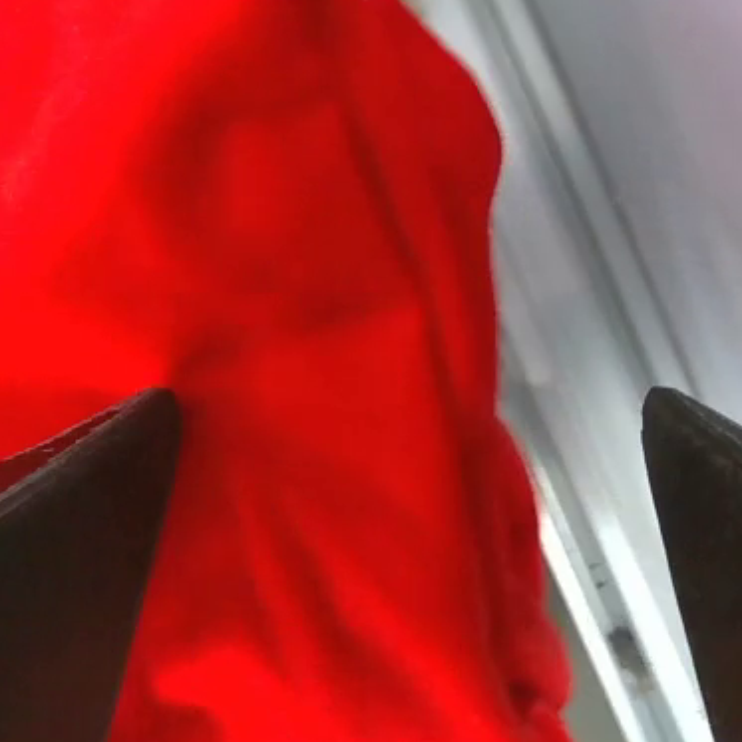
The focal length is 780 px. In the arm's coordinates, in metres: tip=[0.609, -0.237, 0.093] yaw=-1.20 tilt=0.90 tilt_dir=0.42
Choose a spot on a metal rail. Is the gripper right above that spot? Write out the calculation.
Metal rail: pixel (589, 472)
Spot straight below the gripper: (410, 404)
Gap right in the picture ≈ 0.043 m
Gap up in the picture ≈ -0.024 m
Picture right, in the arm's axes = (cos(yaw), sin(yaw)) = (cos(-1.20), sin(-1.20)) = (0.362, -0.932)
Picture up, in the arm's axes = (-sin(yaw), cos(yaw)) = (0.932, 0.362)
Move = gap right × picture right + gap up × picture up = 0.043 × (0.362, -0.932) + (-0.024) × (0.932, 0.362) = (-0.007, -0.049) m
Goal = tip + move = (0.609, -0.237) + (-0.007, -0.049) = (0.602, -0.286) m
Distance to move = √((-0.007)² + (-0.049)²) = 0.049 m
Lined up (within 0.02 m)? 0.049 ≥ 0.02, so no
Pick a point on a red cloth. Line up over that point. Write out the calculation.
Red cloth: pixel (191, 333)
Spot straight below the gripper: (410, 404)
Gap right in the picture ≈ -0.040 m
Gap up in the picture ≈ 0.013 m
Picture right, in the arm's axes = (cos(yaw), sin(yaw)) = (cos(-1.20), sin(-1.20)) = (0.362, -0.932)
Picture up, in the arm's axes = (-sin(yaw), cos(yaw)) = (0.932, 0.362)
Move = gap right × picture right + gap up × picture up = -0.040 × (0.362, -0.932) + 0.013 × (0.932, 0.362) = (-0.002, 0.042) m
Goal = tip + move = (0.609, -0.237) + (-0.002, 0.042) = (0.607, -0.195) m
Distance to move = √((-0.002)² + 0.042²) = 0.042 m
Lined up before the move (within 0.02 m)? 0.042 ≥ 0.02, so no
